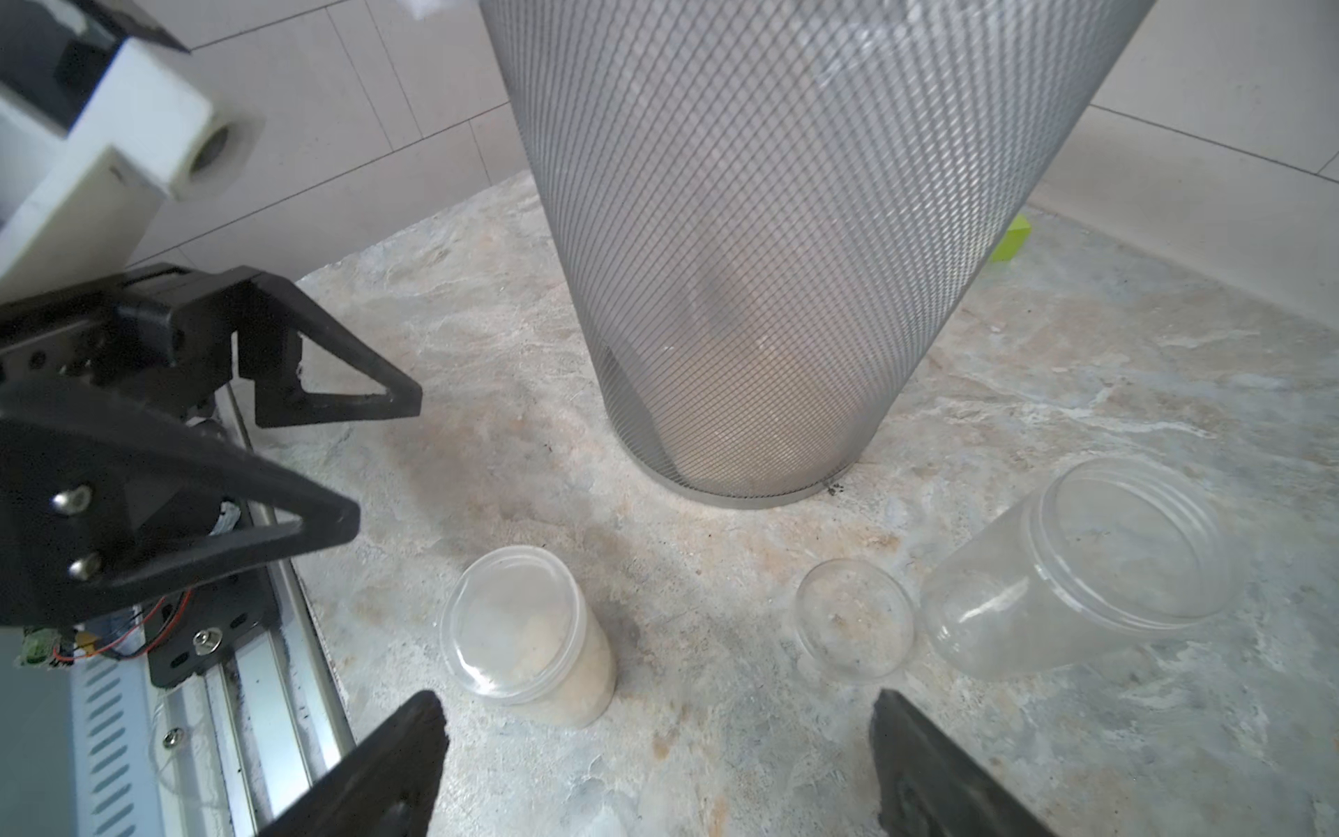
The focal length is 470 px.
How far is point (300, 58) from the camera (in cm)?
46.8
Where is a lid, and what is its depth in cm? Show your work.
Position in the image: (513, 617)
Edge pixels: (447, 601), (578, 645)
Span in the image = sqrt((578 - 447)^2 + (645 - 601)^2) = 138 px
Physical span ≈ 5.7 cm
Depth = focal length * physical span / span in the image = 470 * 5.7 / 138 = 19.4 cm
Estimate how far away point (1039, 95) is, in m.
0.131
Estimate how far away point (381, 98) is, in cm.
52.2
